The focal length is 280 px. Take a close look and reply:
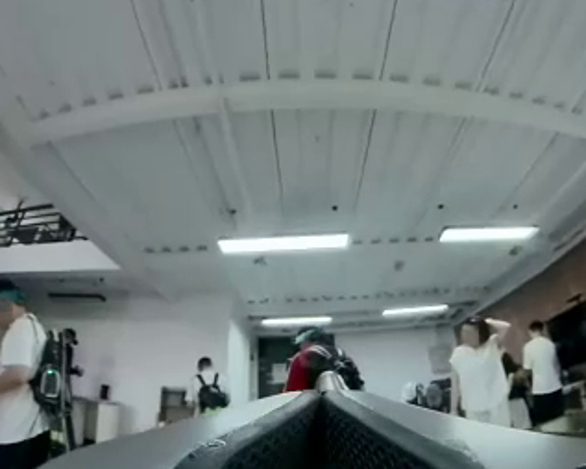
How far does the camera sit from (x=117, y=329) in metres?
4.144

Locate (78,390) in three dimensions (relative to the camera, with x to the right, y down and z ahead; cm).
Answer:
(-354.6, 245.0, 357.5)

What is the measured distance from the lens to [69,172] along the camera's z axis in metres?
2.280

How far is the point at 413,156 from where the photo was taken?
2257mm

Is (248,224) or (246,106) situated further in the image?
(248,224)

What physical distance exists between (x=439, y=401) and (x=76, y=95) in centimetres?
456.5

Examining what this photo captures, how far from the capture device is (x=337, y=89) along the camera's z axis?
166.1cm

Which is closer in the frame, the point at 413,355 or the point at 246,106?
the point at 246,106

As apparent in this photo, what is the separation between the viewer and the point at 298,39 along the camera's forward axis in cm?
151.7

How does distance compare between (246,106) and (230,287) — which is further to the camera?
(230,287)

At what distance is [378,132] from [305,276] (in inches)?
103.23

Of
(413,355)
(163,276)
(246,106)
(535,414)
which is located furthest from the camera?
(413,355)

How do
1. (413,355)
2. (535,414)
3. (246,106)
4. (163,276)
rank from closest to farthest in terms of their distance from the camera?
(246,106) < (535,414) < (163,276) < (413,355)

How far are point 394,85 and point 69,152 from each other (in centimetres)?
268.8

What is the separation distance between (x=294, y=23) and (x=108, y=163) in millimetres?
1937

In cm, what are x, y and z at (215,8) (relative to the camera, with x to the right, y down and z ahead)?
(-45.6, -128.9, 135.2)

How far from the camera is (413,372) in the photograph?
5.020m

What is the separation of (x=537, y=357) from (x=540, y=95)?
2.868 metres

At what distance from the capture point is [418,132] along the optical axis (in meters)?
2.049

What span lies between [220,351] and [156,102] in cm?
361.0

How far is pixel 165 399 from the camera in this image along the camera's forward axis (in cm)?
359.7

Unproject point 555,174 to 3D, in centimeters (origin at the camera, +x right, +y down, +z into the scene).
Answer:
(277.0, -70.5, 225.0)

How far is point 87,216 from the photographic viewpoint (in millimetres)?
2584
